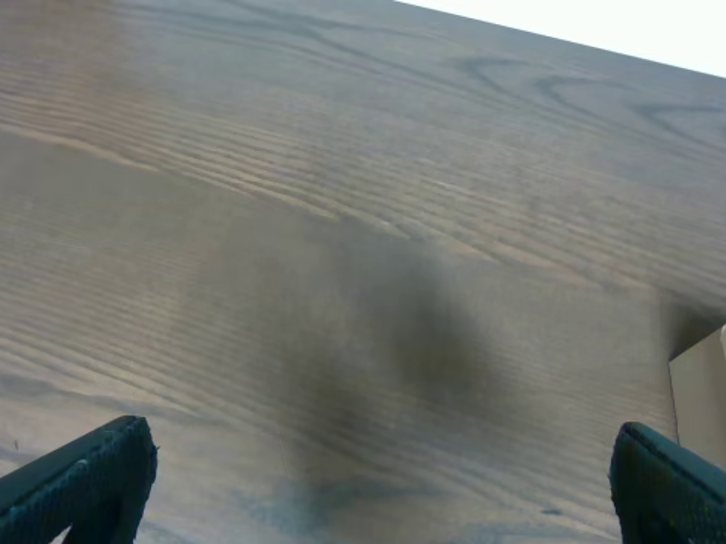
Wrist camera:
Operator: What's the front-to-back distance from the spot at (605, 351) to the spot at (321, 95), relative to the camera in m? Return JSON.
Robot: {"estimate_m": 0.136}
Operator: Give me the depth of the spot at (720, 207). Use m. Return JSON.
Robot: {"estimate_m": 0.442}
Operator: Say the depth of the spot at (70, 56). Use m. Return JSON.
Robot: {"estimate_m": 0.508}
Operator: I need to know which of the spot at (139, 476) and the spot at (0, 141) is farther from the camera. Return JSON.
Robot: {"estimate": "spot at (0, 141)"}
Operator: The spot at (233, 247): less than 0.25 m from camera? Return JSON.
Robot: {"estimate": false}
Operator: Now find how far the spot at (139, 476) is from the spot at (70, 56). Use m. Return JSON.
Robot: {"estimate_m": 0.547}
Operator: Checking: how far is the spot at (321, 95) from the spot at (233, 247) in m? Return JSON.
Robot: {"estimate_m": 0.197}
